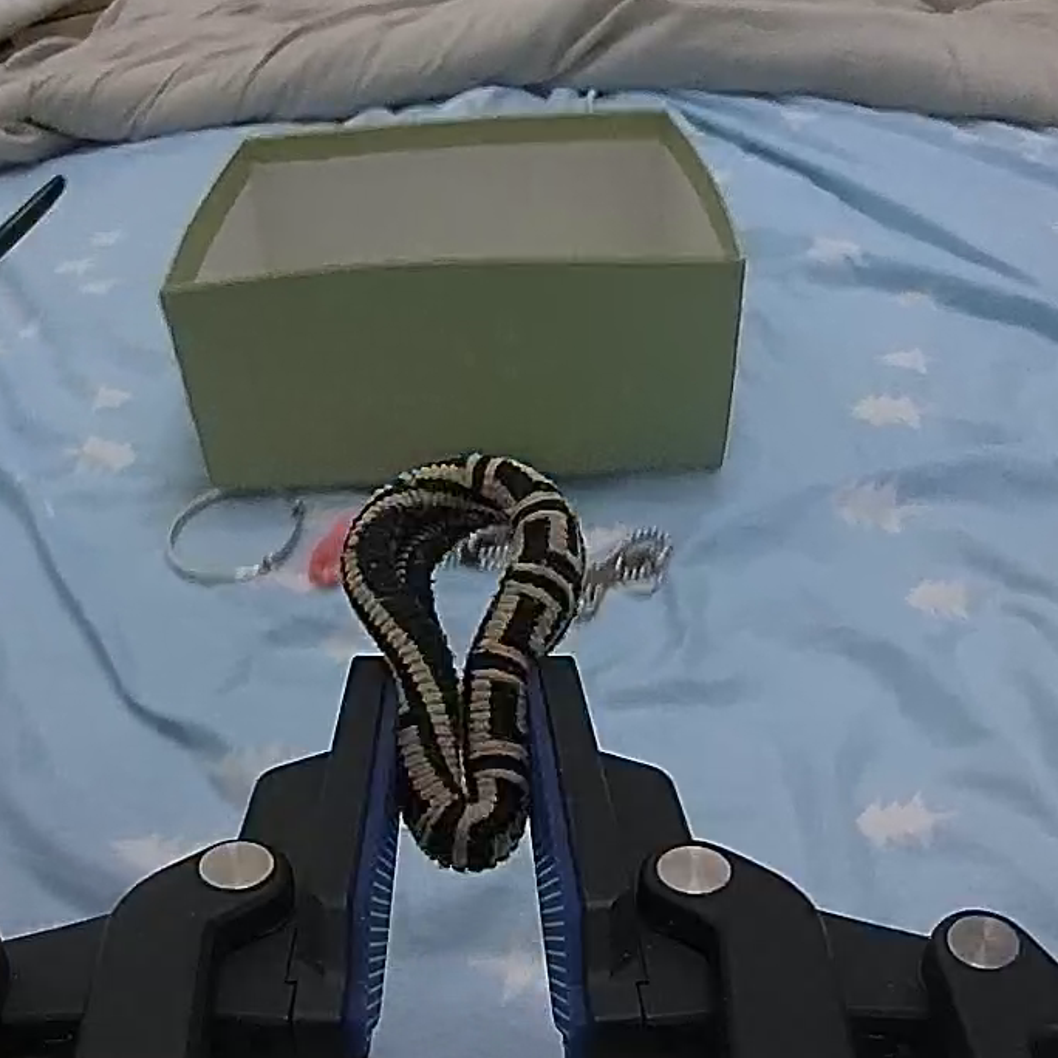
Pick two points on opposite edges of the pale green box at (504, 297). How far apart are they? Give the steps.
Real size ≈ 23.1 cm
Edges: (165, 316), (741, 285)
Size in pixels = sqrt((741 - 165)^2 + (316 - 285)^2) = 577 px
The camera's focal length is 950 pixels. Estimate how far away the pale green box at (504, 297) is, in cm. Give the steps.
Depth = focal length * real size / size in pixels = 950 * 23.1 / 577 = 38.0 cm
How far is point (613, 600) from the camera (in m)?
0.360
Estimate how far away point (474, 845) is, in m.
0.104
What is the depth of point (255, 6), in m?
1.093
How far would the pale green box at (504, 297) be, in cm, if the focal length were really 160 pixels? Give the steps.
Depth = focal length * real size / size in pixels = 160 * 23.1 / 577 = 6.4 cm
